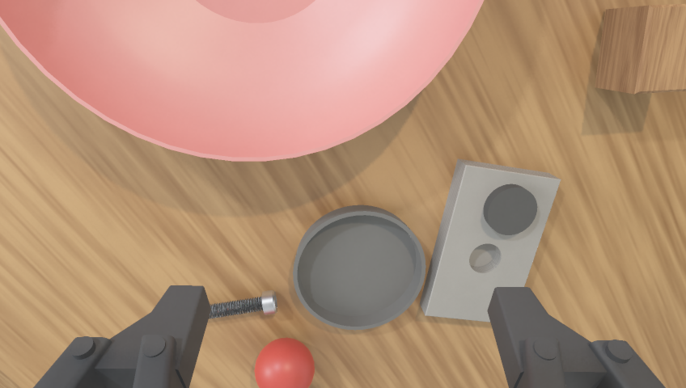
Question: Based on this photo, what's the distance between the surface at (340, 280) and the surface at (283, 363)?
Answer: 6.3 centimeters

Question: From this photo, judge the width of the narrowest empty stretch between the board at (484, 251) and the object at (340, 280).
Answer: 0.7 centimeters

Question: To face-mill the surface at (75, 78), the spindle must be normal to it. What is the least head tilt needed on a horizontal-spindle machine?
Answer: 11°

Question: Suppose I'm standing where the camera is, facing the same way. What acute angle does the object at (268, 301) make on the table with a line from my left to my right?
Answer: 7°

